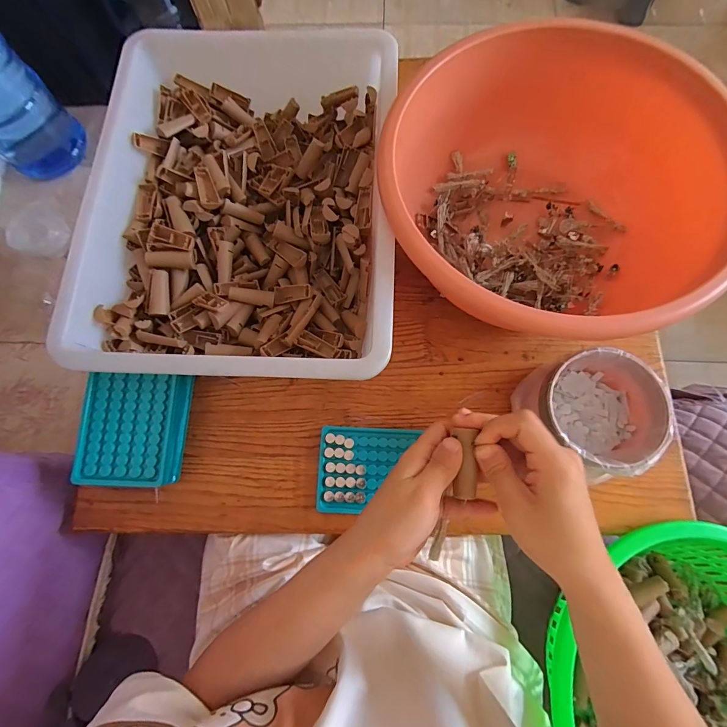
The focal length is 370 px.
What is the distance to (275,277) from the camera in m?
0.45

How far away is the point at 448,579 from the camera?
0.39 meters

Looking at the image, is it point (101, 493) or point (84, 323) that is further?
point (101, 493)

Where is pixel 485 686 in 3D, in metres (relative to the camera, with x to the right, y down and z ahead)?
(0.102, 0.271, 0.310)

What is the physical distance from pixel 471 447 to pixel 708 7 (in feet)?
6.16

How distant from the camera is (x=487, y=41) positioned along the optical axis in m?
0.39

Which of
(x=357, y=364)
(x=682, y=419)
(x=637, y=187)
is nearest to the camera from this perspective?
(x=357, y=364)

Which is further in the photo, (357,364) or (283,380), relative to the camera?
(283,380)

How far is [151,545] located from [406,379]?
0.41 m

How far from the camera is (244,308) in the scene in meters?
0.43

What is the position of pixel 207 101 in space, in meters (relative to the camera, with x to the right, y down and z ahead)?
(-0.196, -0.329, 0.464)

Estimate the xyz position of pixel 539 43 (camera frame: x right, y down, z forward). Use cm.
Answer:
(18.7, -34.0, 39.3)

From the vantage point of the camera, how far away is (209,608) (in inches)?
16.07

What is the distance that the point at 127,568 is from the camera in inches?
19.44

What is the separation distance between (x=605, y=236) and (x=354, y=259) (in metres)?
0.33

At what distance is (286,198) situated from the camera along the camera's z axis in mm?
451

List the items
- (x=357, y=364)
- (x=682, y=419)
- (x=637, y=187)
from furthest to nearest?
(x=682, y=419), (x=637, y=187), (x=357, y=364)

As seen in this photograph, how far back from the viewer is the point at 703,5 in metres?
1.21

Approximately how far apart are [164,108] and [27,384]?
891 mm

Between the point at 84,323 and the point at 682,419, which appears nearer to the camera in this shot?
the point at 84,323

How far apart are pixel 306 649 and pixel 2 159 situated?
1524 mm

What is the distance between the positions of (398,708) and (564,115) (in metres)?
0.61

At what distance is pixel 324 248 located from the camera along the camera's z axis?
44.9 cm
